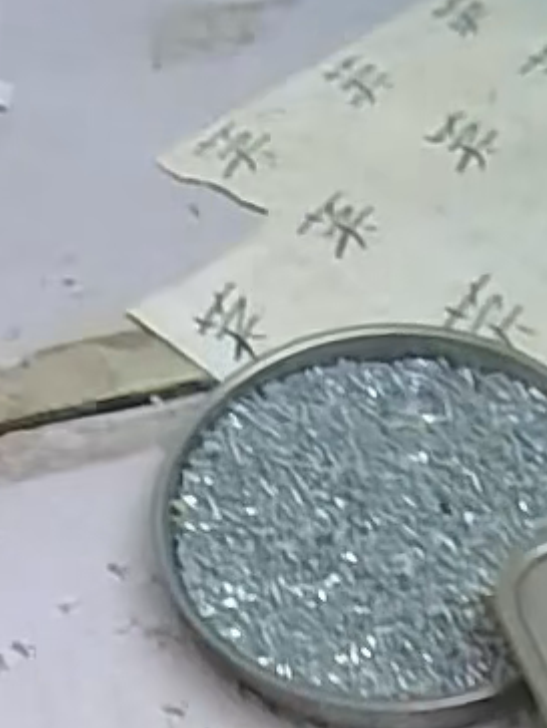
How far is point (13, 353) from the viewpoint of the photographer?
0.408 metres

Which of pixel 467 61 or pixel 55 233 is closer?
pixel 55 233

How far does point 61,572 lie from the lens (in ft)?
1.125

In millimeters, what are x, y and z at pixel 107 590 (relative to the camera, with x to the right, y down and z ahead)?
(-50, 68, 339)

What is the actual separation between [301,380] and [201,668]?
0.334ft

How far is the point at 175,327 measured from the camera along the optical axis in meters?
0.403

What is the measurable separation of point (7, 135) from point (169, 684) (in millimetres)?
280

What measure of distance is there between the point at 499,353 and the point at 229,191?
14.9 cm

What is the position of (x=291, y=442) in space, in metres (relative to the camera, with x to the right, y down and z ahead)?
(0.006, 0.025, 0.356)

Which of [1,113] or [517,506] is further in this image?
[1,113]

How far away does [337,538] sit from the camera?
336mm

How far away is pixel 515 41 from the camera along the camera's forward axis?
52.0cm

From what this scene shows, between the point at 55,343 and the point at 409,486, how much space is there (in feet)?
0.465

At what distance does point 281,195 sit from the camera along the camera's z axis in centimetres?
45.4

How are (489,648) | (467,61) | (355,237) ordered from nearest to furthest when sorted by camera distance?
1. (489,648)
2. (355,237)
3. (467,61)

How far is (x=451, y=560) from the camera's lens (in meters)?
0.324

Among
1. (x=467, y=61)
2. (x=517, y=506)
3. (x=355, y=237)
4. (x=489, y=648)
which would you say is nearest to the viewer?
(x=489, y=648)

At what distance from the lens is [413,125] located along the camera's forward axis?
0.480 metres

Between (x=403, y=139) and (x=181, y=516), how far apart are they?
0.699 ft

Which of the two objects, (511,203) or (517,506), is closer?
(517,506)

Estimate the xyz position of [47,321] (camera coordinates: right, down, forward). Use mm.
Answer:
(-80, -14, 416)

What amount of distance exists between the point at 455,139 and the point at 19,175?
17.9 centimetres

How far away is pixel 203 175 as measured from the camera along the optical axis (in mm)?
467
